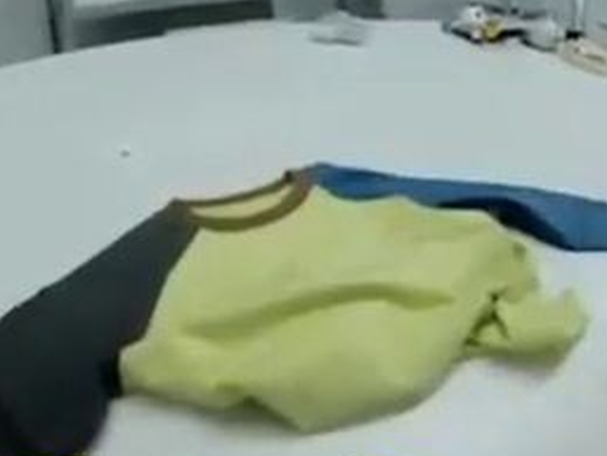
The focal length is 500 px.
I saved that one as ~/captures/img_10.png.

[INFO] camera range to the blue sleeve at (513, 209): 459 millimeters
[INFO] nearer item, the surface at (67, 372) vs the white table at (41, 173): the surface at (67, 372)
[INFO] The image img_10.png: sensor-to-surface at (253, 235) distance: 402 millimeters
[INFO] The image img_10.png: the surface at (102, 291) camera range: 330 millimeters
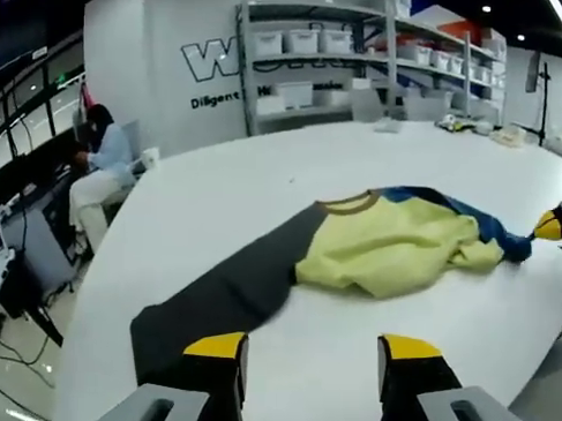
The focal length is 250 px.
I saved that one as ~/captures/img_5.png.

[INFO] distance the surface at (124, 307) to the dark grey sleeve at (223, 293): 167 millimeters
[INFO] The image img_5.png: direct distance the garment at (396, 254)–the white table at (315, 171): 389 millimeters
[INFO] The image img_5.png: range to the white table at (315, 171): 638 millimeters
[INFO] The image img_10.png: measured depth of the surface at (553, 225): 440 millimeters
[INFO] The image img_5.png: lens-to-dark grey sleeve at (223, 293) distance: 301 millimeters
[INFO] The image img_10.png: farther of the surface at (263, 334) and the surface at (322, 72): the surface at (322, 72)
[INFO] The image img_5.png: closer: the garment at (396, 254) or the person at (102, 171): the garment
